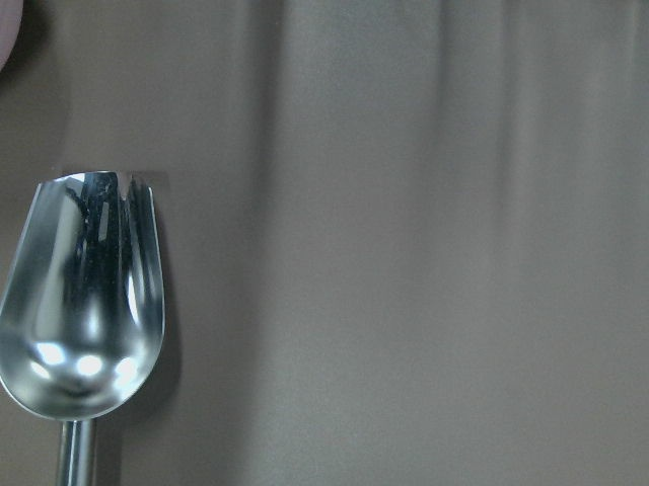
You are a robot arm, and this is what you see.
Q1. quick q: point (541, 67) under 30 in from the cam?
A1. Yes

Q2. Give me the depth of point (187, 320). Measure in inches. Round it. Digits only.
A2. 12

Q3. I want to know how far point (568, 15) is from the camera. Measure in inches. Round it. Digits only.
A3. 12

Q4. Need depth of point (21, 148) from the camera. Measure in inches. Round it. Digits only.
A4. 12

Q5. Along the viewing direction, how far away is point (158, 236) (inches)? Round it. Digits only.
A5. 12

